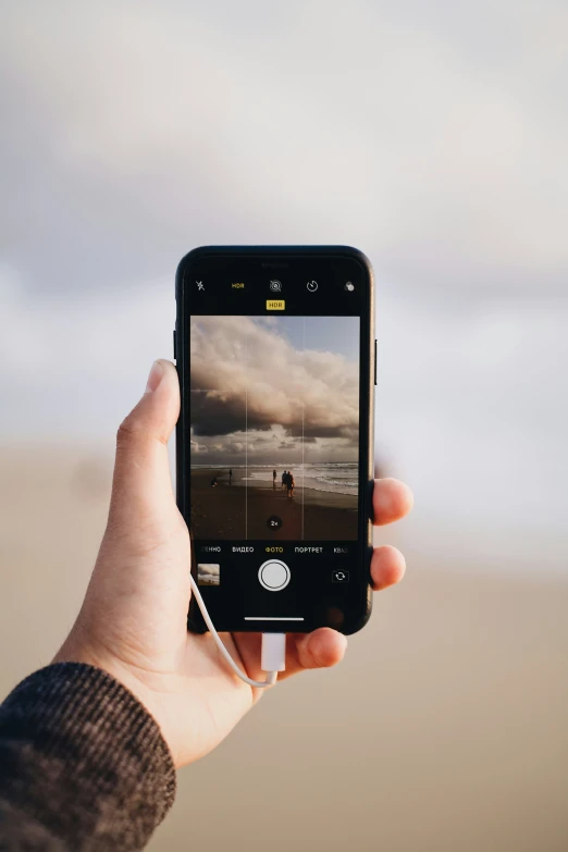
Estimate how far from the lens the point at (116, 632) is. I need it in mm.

336 mm

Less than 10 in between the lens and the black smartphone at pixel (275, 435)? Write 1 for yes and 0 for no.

0

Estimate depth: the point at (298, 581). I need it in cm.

38.4 cm

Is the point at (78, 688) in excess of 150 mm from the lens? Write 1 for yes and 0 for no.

1

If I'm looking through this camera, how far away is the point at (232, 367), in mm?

384 mm

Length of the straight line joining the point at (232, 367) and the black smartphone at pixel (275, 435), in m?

0.032 m

